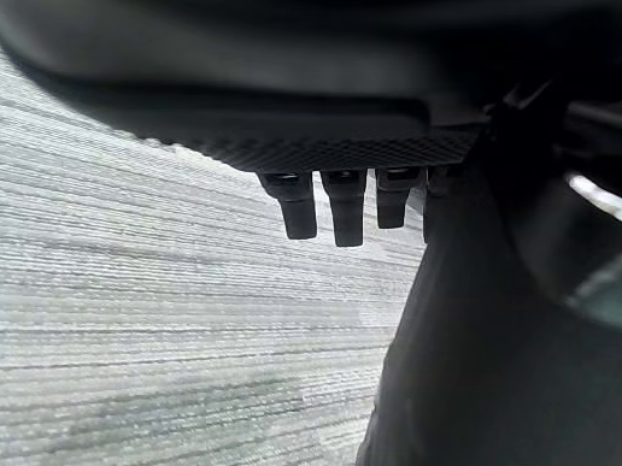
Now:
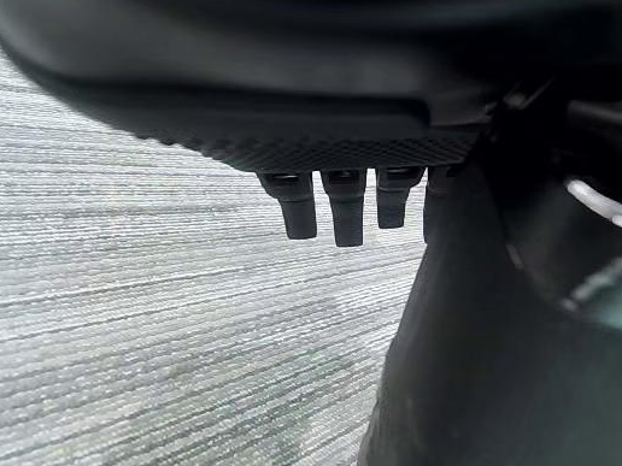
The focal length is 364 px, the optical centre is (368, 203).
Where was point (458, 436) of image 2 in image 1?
on the gripper
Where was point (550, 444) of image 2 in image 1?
on the gripper
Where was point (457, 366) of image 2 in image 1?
on the gripper
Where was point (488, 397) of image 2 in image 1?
on the gripper
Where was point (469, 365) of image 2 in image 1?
on the gripper
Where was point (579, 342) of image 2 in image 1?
on the gripper
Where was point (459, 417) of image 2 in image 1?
on the gripper
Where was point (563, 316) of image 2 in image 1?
on the gripper
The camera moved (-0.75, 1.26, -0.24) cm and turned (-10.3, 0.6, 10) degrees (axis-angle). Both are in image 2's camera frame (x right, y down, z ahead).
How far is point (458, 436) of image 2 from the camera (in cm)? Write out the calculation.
In image 1: it moves with the camera, so can't triangulate
Depth by eye ≈ 6.8 cm
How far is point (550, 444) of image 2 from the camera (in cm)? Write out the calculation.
In image 1: it moves with the camera, so can't triangulate
Depth by eye ≈ 6.2 cm
